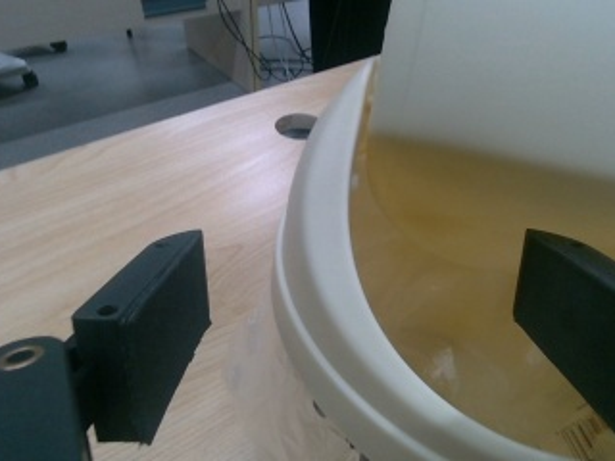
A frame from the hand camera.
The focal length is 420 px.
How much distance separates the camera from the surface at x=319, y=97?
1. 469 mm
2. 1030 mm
1
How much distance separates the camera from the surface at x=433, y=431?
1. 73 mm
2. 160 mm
1
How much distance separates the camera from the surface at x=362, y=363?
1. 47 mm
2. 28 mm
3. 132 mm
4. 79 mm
4
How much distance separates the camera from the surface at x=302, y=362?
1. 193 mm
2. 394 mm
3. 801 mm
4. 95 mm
4
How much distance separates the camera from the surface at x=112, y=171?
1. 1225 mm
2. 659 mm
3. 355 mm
3
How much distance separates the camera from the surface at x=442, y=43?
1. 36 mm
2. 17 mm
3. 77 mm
3
